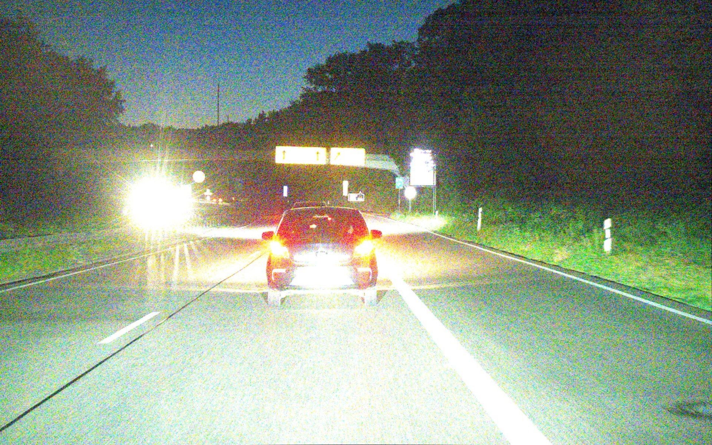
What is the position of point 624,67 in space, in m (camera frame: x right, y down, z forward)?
(8.08, -4.47, 37.89)

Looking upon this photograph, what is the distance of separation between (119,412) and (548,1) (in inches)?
1145

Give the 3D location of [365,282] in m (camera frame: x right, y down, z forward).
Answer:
(0.17, 0.87, 17.24)

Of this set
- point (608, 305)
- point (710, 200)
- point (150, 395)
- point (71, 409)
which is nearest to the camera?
point (71, 409)

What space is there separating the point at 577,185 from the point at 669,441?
3859cm

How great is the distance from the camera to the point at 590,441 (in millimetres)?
8175

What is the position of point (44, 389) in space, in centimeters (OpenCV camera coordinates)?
(-258, 142, 1059)

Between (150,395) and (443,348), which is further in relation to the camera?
(443,348)

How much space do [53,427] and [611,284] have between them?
15.5 m

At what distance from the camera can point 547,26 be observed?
38693 mm

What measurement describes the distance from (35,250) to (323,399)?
21.1 metres

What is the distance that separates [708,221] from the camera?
95.3ft

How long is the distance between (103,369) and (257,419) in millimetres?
3122

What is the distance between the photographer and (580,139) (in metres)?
41.9

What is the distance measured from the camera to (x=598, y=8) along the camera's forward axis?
122 feet

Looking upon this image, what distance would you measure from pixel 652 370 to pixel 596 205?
86.3ft

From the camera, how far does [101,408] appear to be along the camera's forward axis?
9530mm

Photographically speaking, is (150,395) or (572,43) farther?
(572,43)

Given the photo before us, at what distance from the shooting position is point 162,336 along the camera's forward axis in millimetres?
14682

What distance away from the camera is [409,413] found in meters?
9.28

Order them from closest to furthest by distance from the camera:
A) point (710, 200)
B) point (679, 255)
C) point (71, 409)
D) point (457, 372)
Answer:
point (71, 409)
point (457, 372)
point (679, 255)
point (710, 200)

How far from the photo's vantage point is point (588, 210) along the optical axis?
129ft

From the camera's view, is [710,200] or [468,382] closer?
[468,382]
